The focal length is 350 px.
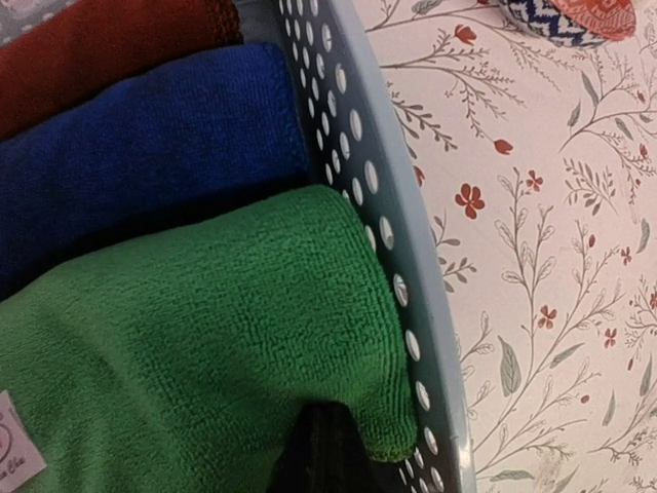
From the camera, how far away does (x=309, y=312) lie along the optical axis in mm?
78

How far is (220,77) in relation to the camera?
9.2 centimetres

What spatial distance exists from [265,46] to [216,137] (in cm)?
3.6

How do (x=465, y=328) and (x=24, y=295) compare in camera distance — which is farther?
(x=465, y=328)

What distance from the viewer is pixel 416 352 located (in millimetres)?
83

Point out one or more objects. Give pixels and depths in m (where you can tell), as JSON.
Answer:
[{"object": "dark red roll", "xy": [103, 41], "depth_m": 0.099}, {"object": "pale tag", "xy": [15, 457]}, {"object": "green towel", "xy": [205, 359], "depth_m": 0.073}, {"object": "perforated wall", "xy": [359, 164], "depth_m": 0.093}, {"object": "blue roll", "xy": [144, 154], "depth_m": 0.089}]

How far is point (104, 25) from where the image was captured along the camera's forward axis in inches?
3.83

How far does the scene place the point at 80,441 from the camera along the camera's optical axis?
0.067 meters

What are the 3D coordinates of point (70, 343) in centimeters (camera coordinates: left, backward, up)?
(6.5, -7.1, -2.6)

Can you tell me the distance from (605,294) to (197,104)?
235 mm

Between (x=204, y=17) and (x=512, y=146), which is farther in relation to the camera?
(x=512, y=146)

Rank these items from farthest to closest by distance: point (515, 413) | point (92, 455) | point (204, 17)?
1. point (515, 413)
2. point (204, 17)
3. point (92, 455)

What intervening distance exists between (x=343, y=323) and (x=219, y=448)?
0.043 meters

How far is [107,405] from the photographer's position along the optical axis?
0.229 ft

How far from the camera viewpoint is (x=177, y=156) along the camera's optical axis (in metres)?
0.092

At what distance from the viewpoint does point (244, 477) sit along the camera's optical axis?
0.235 ft

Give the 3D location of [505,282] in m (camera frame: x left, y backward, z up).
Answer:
(-0.093, -0.163, -0.021)

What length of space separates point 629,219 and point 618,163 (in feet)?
0.127
